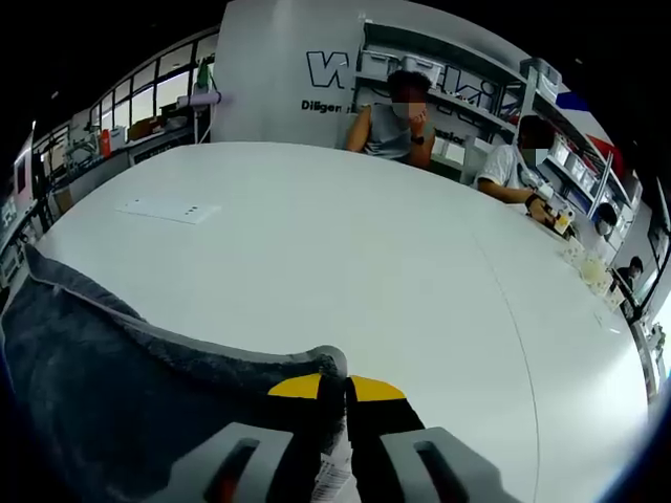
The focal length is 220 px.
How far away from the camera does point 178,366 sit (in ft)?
0.371

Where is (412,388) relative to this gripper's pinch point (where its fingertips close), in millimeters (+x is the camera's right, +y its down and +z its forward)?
(46, 36, 18)

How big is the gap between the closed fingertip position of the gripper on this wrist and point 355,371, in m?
0.033

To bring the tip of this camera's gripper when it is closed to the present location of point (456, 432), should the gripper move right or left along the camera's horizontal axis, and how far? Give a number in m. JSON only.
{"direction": "right", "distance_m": 0.079}

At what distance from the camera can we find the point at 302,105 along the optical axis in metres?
2.186

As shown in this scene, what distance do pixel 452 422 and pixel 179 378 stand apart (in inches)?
7.94

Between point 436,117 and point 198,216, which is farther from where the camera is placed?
point 436,117

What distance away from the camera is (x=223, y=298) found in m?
0.185

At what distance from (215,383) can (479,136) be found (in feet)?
9.487

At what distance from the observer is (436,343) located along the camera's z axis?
0.179m

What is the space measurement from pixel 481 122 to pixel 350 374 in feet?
9.153

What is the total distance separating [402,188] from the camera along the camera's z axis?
471 millimetres

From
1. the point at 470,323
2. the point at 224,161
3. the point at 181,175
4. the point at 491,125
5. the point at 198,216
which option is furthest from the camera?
the point at 491,125

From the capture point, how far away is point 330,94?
210.0 cm

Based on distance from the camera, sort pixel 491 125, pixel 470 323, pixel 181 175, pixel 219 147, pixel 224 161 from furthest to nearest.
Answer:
pixel 491 125, pixel 219 147, pixel 224 161, pixel 181 175, pixel 470 323

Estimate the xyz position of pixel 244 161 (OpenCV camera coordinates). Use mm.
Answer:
(-249, -292, 507)

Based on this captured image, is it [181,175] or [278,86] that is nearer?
[181,175]

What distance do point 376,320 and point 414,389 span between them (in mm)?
71

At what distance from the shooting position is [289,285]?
0.209m

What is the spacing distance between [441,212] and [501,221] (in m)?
0.232

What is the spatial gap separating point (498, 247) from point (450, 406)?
338 mm

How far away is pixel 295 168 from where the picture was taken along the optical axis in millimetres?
481

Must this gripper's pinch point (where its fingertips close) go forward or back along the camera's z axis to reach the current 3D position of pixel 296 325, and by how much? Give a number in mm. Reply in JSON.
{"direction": "forward", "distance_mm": 50}

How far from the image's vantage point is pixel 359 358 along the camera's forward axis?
0.161 meters

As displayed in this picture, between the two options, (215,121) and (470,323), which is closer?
(470,323)

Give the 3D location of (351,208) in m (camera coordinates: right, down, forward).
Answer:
(0.023, -0.101, 0.349)

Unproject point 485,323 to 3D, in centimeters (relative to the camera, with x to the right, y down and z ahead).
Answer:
(16.5, 5.9, 20.1)
